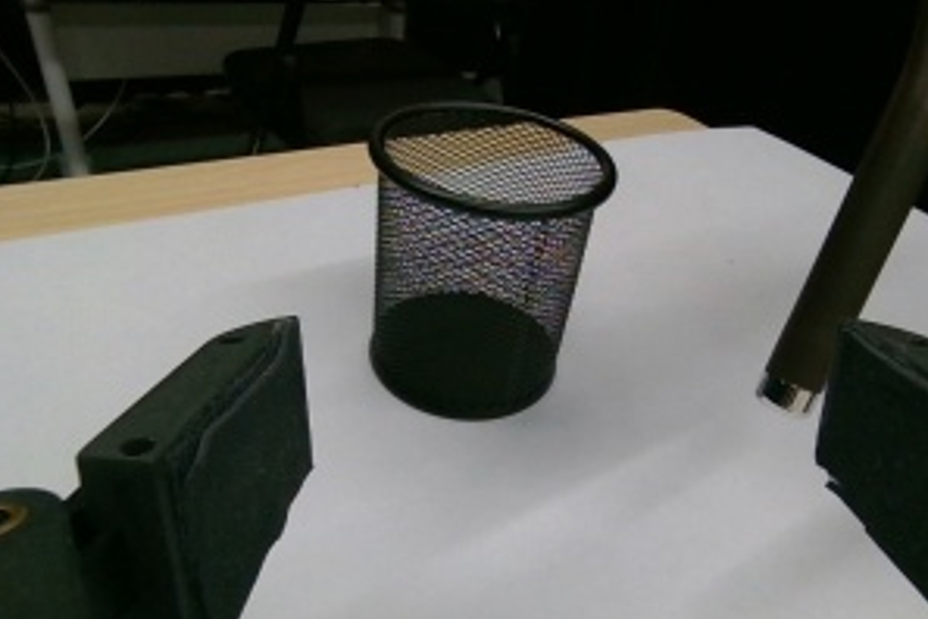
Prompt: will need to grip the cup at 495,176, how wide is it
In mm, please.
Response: Around 75mm across.

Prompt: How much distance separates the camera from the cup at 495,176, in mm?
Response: It's 287mm away.

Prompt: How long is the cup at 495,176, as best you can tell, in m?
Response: Maybe 0.128m.

